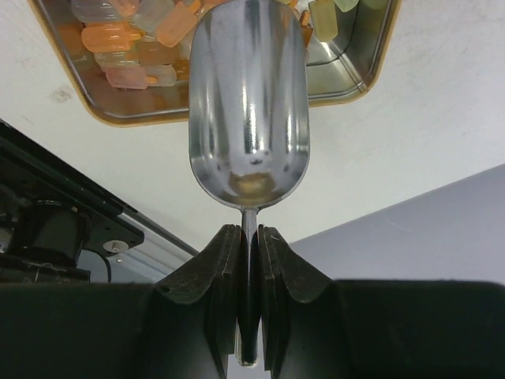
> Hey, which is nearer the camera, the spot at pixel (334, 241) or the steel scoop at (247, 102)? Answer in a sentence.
The steel scoop at (247, 102) is nearer the lens.
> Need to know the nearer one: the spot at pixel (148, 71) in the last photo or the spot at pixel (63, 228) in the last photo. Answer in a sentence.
The spot at pixel (148, 71) in the last photo is closer.
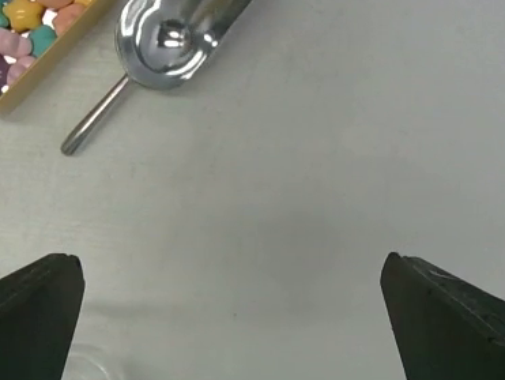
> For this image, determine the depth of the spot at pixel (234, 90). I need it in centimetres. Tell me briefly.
35.8 cm or so.
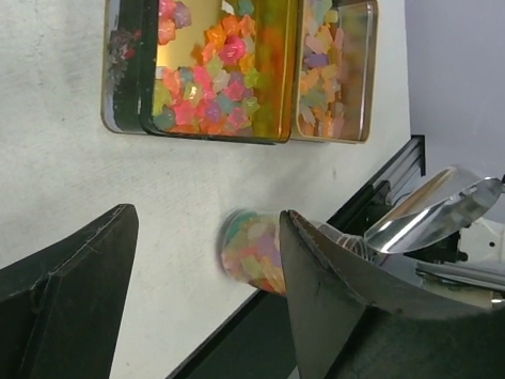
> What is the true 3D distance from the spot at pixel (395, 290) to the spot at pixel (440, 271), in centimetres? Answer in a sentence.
It's about 91.2 cm.
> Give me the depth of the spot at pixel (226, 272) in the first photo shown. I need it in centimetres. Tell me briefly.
8.6 cm or so.
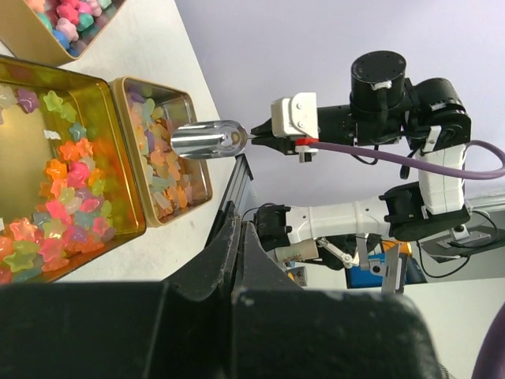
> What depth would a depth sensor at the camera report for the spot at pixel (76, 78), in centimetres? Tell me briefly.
Roughly 30.0 cm from the viewpoint.
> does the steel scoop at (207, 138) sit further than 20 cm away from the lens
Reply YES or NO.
YES
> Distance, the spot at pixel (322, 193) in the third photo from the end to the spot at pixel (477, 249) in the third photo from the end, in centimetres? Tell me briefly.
Somewhere around 13.3 cm.
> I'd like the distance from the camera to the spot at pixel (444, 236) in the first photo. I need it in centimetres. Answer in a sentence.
I'd say 39.6 cm.
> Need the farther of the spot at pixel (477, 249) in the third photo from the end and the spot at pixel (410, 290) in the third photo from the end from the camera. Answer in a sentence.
It would be the spot at pixel (477, 249) in the third photo from the end.
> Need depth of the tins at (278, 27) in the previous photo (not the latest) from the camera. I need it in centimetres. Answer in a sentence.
The tins at (278, 27) in the previous photo (not the latest) sits about 39.6 cm away.
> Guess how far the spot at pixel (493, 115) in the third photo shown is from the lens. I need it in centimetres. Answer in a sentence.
It's roughly 81.2 cm from the lens.
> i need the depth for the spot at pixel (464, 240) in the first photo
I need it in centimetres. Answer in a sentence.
It's roughly 38.2 cm from the lens.
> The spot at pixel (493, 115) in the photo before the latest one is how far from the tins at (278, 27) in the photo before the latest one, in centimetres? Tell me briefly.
roughly 59.5 cm
